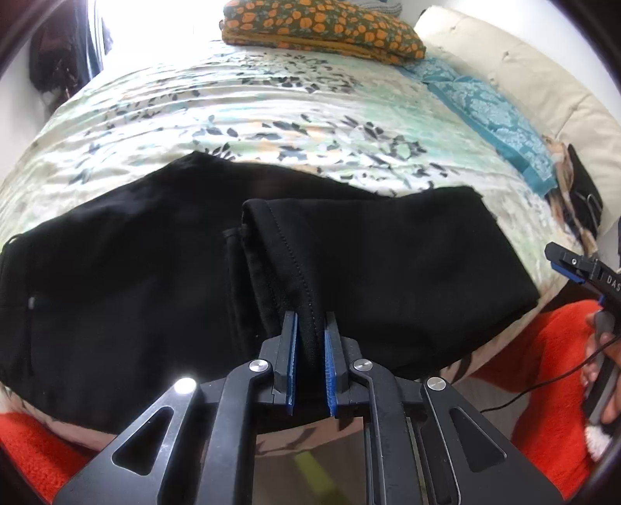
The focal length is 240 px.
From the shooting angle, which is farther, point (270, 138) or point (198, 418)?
point (270, 138)

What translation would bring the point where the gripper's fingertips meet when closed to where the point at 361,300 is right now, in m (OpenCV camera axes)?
(0.037, -0.005, 0.030)

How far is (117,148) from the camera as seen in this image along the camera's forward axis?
0.829 feet

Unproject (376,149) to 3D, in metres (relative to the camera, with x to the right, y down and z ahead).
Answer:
(0.110, -0.170, 0.343)

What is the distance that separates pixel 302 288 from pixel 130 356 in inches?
4.91

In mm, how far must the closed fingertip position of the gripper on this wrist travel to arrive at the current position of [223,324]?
58

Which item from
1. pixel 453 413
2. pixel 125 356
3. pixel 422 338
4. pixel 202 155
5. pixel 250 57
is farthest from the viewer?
pixel 250 57

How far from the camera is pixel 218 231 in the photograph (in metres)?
0.185

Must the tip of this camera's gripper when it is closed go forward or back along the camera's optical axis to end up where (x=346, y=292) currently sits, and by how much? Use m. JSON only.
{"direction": "forward", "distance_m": 0.031}

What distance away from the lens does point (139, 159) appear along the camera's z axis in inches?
9.50

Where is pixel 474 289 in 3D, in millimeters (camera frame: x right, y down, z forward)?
(161, 31, 188)

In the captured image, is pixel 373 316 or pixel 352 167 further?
pixel 352 167

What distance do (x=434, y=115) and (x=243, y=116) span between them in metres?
0.554

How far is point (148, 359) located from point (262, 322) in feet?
0.270

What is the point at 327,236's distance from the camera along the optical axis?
0.182 metres

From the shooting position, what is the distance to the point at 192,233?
0.178 m

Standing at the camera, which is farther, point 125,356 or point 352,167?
point 352,167

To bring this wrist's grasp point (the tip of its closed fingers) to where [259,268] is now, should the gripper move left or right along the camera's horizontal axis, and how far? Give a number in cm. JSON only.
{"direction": "left", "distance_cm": 3.1}

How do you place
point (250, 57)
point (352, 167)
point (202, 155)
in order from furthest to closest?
1. point (250, 57)
2. point (352, 167)
3. point (202, 155)

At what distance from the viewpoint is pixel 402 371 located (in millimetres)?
141

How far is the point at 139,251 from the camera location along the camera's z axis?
155mm

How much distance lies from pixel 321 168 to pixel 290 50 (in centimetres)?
84.5

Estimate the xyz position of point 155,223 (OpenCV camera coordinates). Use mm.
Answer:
(-126, -28, 169)

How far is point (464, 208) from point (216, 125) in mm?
363

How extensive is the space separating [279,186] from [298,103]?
29.0 cm

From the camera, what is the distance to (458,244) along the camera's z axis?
0.703ft

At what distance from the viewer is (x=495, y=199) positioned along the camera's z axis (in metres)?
0.345
